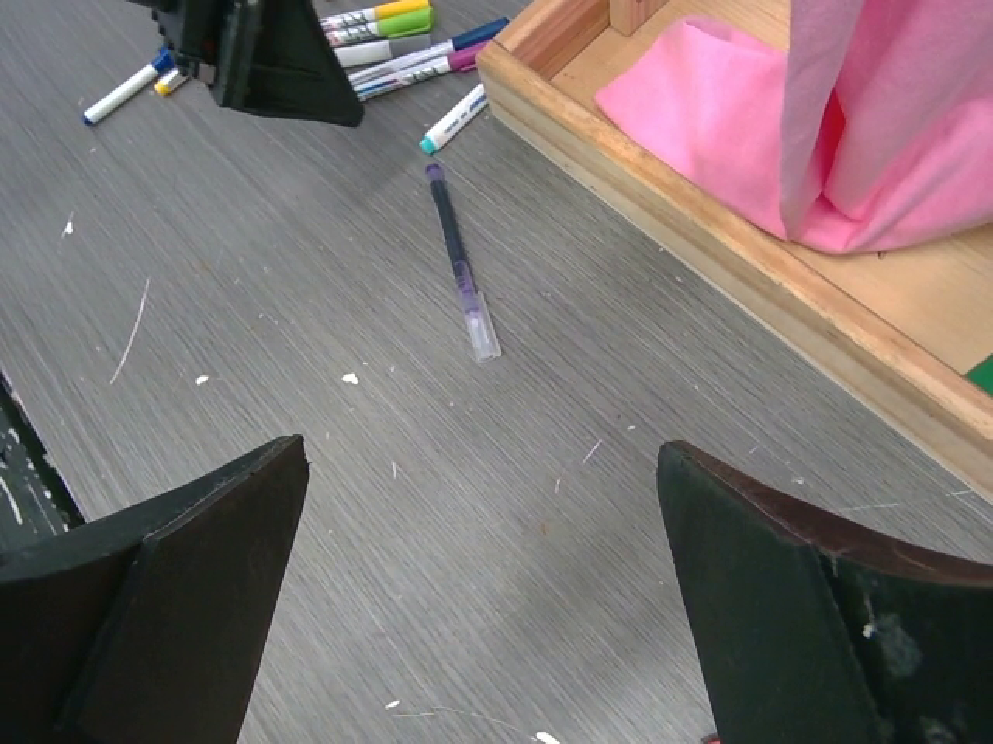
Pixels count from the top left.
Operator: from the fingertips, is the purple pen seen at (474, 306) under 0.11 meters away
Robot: No.
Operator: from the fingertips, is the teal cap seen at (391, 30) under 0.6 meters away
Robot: Yes.
